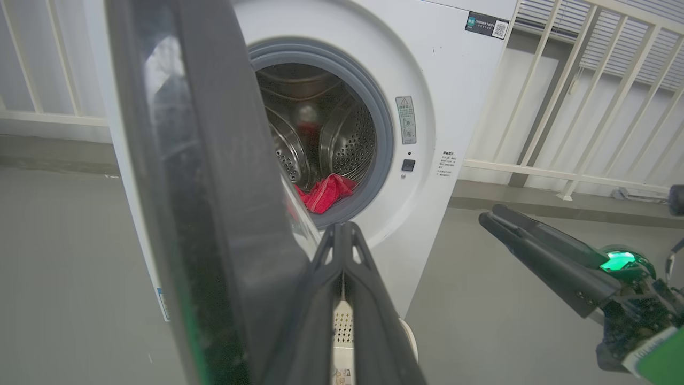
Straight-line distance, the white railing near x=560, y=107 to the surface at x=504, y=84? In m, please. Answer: 0.374 m.
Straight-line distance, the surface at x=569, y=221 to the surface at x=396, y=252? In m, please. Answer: 1.501 m.
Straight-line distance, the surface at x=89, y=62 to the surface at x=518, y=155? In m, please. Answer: 2.374 m.
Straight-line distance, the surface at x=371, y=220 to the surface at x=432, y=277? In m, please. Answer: 0.525 m.
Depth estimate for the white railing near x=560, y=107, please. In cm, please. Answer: 144.0 cm.
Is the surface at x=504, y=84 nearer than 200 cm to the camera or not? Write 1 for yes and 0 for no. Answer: 1
